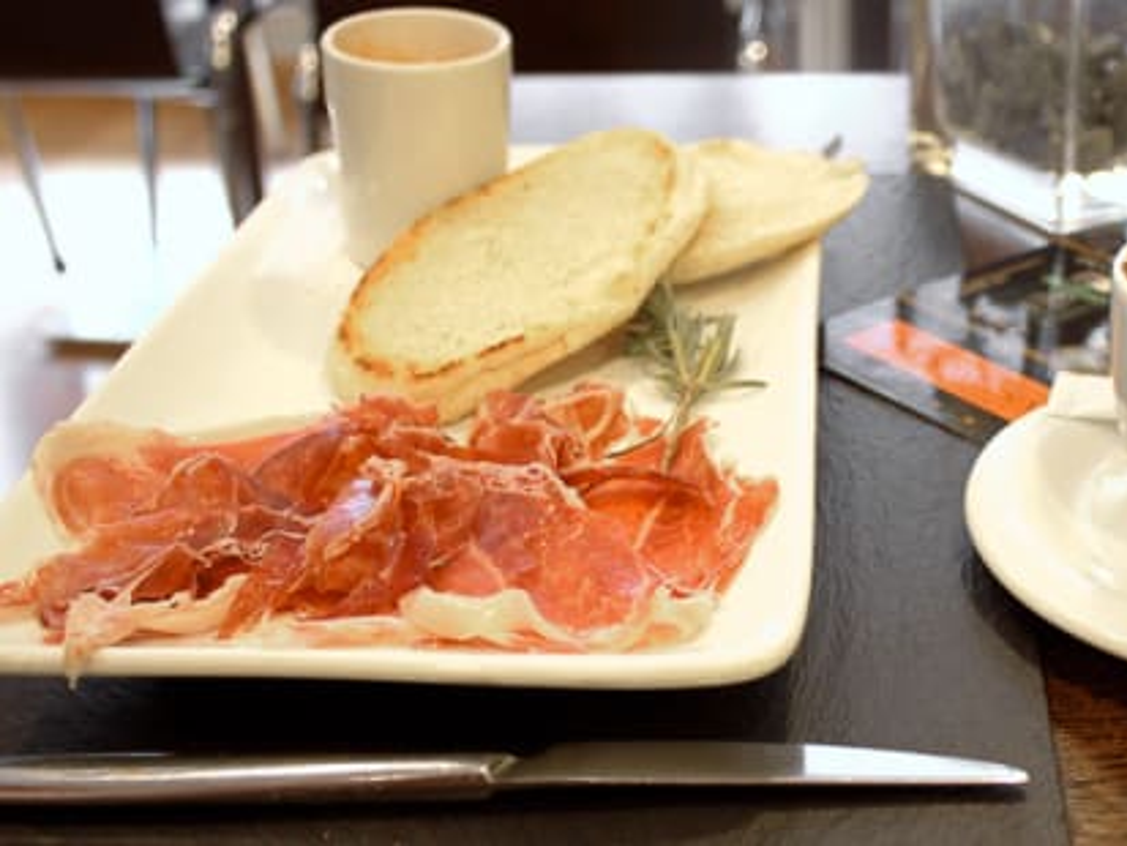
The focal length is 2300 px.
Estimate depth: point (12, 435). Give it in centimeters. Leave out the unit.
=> 71.9
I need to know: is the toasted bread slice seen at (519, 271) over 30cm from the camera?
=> Yes.
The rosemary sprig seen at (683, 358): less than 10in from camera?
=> No.
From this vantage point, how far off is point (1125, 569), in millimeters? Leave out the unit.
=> 574
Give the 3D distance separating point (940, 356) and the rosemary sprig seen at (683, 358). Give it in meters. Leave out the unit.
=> 0.088
